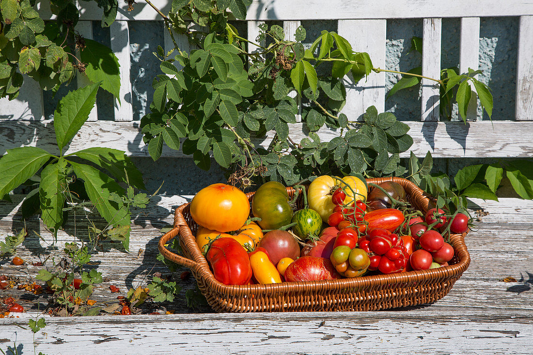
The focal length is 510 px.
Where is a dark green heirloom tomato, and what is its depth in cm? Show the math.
Position in the image: (272, 206)
Endpoints: (268, 181), (275, 228)
Apparent size = √((275 − 268)² + (228 − 181)²) = 48 px
Actual size ≈ 7.4 cm
Depth = focal length × actual size ÷ apparent size = 510 × 7.4 ÷ 48 = 78.6 cm
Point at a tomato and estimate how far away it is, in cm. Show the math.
Position in the image: (326, 191)
Endpoints: (307, 200), (366, 185)
Apparent size = √((366 − 307)² + (200 − 185)²) = 61 px
Actual size ≈ 9.7 cm
Depth = focal length × actual size ÷ apparent size = 510 × 9.7 ÷ 61 = 81.1 cm
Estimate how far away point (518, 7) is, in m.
0.91
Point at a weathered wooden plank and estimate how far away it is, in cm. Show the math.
Position in the image: (469, 57)
Endpoints: (468, 17), (473, 120)
Apparent size = √((473 − 468)² + (120 − 17)²) = 103 px
Actual size ≈ 18.6 cm
Depth = focal length × actual size ÷ apparent size = 510 × 18.6 ÷ 103 = 92.1 cm
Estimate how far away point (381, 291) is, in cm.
66.7
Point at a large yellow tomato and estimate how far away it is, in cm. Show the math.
Position in the image: (220, 208)
Endpoints: (191, 206), (249, 208)
Apparent size = √((249 − 191)² + (208 − 206)²) = 58 px
Actual size ≈ 8.6 cm
Depth = focal length × actual size ÷ apparent size = 510 × 8.6 ÷ 58 = 75.6 cm
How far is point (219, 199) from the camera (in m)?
0.74
